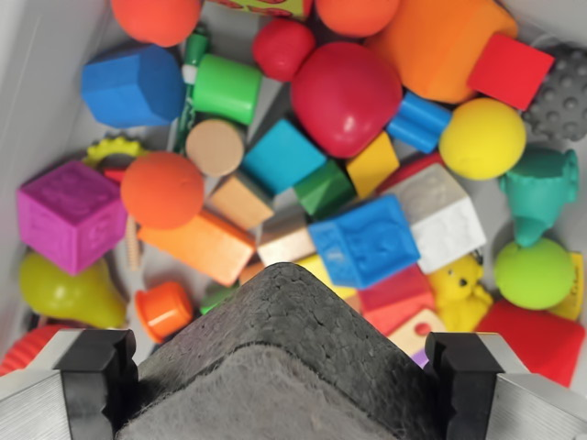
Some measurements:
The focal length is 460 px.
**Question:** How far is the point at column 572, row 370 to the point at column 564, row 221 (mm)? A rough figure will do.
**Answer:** About 123 mm.

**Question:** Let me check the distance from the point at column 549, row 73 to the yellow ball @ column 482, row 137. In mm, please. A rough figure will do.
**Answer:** About 63 mm.

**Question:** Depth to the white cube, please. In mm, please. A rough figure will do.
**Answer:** About 348 mm.

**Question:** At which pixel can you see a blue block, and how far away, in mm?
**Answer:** column 133, row 85, 315 mm

